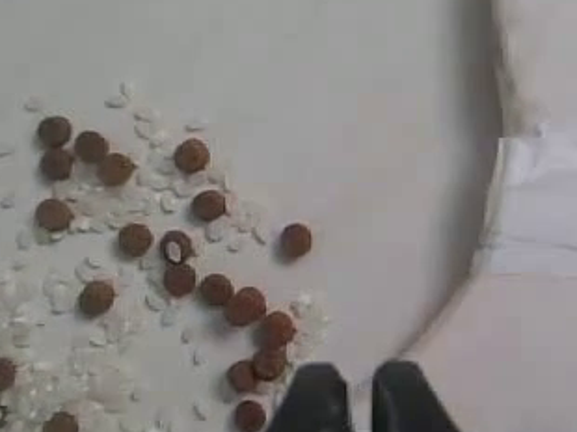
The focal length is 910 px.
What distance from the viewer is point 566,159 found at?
0.195 meters

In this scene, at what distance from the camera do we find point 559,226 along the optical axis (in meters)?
0.196

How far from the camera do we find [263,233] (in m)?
0.221

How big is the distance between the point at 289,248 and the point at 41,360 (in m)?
0.068

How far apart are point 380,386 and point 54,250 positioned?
140 millimetres

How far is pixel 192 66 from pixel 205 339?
2.60 inches

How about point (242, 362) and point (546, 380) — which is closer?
point (546, 380)

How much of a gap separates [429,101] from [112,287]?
0.292 feet

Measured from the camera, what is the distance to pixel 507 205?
19.7cm

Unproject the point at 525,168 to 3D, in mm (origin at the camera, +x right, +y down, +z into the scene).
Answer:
(52, -10, 197)

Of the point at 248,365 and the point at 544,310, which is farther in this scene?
the point at 248,365

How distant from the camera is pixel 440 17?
20.9 cm

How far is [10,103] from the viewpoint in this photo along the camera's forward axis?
0.755 ft

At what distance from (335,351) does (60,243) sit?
73mm

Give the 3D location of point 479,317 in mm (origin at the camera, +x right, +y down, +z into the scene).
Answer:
(43, 23, 203)

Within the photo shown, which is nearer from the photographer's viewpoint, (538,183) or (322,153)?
(538,183)

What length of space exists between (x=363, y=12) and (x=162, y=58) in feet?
0.163

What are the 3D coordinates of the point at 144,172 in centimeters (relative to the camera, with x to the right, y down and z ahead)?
(-3.5, -1.1, 22.5)

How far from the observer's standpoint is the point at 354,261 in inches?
8.55

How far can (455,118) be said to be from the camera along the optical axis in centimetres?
21.0

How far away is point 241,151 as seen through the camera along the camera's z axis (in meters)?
0.220
